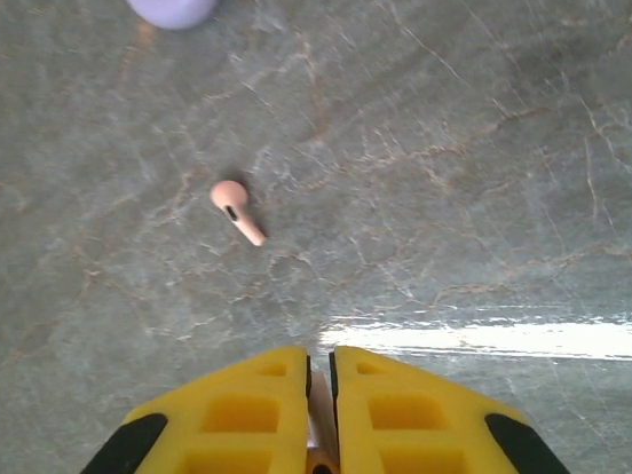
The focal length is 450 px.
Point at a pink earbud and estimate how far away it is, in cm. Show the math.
Location: (236, 210)
Edge pixels: (217, 183), (264, 232)
Apparent span = √((264 - 217)² + (232 - 183)²) = 68 px
Physical span ≈ 3.0 cm
Depth = focal length × physical span / apparent span = 450 × 3.0 / 68 = 19.9 cm
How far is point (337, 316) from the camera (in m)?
0.197
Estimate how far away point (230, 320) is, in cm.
22.5
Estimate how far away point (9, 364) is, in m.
0.335
